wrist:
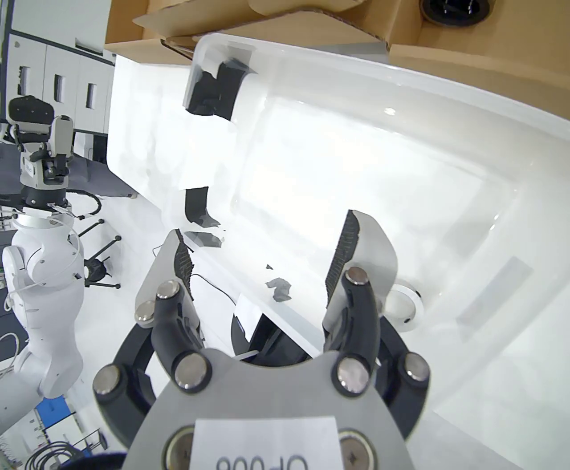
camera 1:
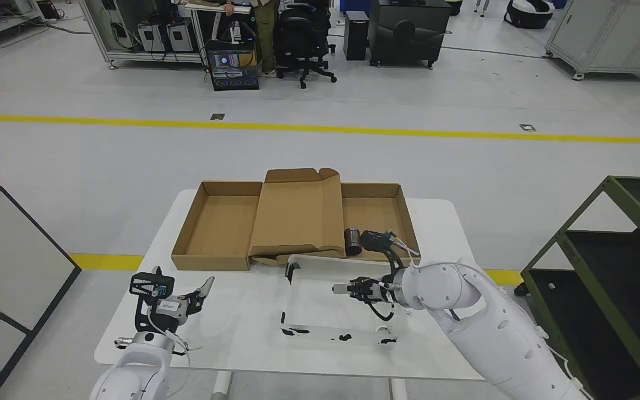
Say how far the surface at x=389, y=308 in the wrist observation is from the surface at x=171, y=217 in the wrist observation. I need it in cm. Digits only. 27.7
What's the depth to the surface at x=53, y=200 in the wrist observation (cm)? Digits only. 29.7
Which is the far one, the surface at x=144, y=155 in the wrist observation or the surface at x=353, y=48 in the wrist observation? surface at x=144, y=155 in the wrist observation
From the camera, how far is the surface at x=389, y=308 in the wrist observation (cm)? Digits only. 22.2
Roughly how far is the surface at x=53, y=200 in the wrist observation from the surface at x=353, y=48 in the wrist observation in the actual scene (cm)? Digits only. 42.7
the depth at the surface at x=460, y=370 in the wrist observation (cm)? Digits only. 19.1
